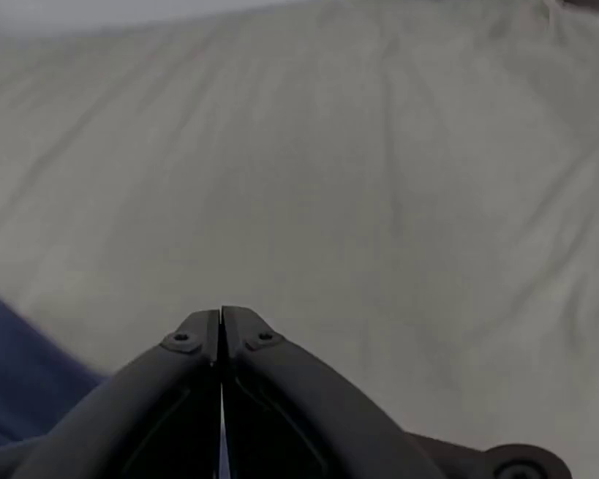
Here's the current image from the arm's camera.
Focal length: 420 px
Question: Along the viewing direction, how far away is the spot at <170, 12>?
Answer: 987 mm

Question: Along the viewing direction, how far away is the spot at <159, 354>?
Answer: 86 mm

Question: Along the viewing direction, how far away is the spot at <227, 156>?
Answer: 417 mm

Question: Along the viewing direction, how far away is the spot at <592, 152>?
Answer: 358 mm

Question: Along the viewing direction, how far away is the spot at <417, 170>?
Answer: 380 mm

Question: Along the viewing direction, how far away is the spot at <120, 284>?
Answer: 303 mm

